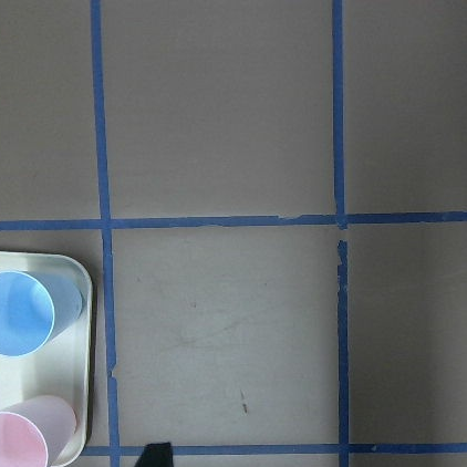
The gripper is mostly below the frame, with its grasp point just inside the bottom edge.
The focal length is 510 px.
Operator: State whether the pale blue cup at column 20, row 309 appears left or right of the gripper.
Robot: Left, as far as I can tell.
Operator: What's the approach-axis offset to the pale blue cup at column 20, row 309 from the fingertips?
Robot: It's 34.1 centimetres.
